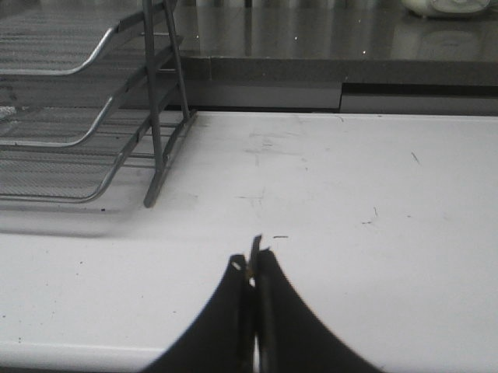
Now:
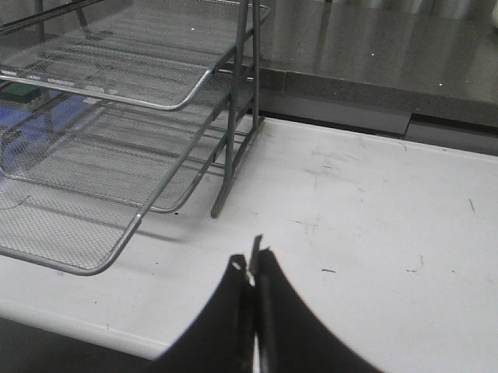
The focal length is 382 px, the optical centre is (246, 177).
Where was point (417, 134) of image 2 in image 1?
[351, 106]
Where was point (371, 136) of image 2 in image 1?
[307, 114]
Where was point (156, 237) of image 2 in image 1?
[80, 236]
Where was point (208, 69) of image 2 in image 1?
[111, 28]
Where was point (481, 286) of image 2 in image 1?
[440, 225]
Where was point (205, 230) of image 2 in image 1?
[139, 220]
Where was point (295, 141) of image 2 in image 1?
[231, 127]
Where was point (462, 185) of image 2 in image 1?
[403, 142]
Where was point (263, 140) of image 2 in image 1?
[197, 130]
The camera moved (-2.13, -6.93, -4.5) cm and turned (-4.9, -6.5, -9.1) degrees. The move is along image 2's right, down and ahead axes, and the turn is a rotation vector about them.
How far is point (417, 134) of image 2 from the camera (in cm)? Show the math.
Match in image 1: (351, 106)
Lens distortion: small
Corrected for the turn = (351, 106) rotated by (4.9, 6.5, 9.1) degrees = (415, 90)
Disparity in y = 90 - 134 = -44 px
Pixels from centre = 90 - 177 = -87 px
Depth = (focal length * move down - pixels from centre * move ahead) / disparity = (382 * (-6.93) - (-87) * (-4.5)) / (-44) = (-2647.26 - 391.5) / (-44) = -3038.76 / (-44) = 69.1 cm
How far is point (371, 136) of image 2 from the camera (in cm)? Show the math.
Match in image 1: (307, 114)
Lens distortion: small
Corrected for the turn = (307, 114) rotated by (4.9, 6.5, 9.1) degrees = (366, 92)
Disparity in y = 92 - 136 = -44 px
Pixels from centre = 92 - 177 = -85 px
Depth = (focal length * move down - pixels from centre * move ahead) / disparity = (382 * (-6.93) - (-85) * (-4.5)) / (-44) = (-2647.26 - 382.5) / (-44) = -3029.76 / (-44) = 68.9 cm
